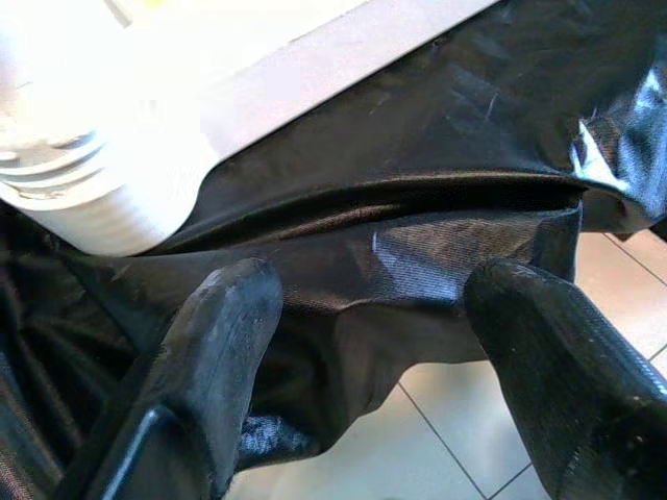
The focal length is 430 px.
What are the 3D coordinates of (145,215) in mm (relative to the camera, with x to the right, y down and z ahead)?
(-62, -11, 135)

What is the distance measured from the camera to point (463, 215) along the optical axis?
0.441ft

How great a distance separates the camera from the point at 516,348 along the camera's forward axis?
0.080m

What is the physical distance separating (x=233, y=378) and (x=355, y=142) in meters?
0.118

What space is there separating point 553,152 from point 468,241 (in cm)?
4.7

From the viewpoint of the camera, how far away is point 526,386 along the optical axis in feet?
0.249

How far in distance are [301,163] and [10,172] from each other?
93mm

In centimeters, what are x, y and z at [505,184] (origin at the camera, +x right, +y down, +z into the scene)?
(5.6, -2.1, 14.3)

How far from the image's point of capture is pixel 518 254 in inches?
5.37

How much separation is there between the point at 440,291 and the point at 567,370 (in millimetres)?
66

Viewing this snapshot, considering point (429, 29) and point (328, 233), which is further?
point (429, 29)

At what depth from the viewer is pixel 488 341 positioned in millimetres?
93

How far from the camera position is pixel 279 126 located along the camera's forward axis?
18.3cm

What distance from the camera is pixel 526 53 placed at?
18.6 cm

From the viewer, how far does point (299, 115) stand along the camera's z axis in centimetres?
18.6

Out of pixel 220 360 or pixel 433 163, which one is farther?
pixel 433 163

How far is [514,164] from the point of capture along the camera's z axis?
0.144 metres

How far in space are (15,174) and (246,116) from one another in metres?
0.086

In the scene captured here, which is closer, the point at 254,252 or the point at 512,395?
the point at 512,395

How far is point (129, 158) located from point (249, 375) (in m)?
0.076

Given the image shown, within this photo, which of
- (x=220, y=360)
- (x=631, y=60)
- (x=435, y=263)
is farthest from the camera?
(x=631, y=60)

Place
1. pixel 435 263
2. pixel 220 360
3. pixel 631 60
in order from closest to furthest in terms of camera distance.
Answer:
pixel 220 360 → pixel 435 263 → pixel 631 60

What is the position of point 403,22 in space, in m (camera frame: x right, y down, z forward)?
(0.029, -0.101, 0.188)
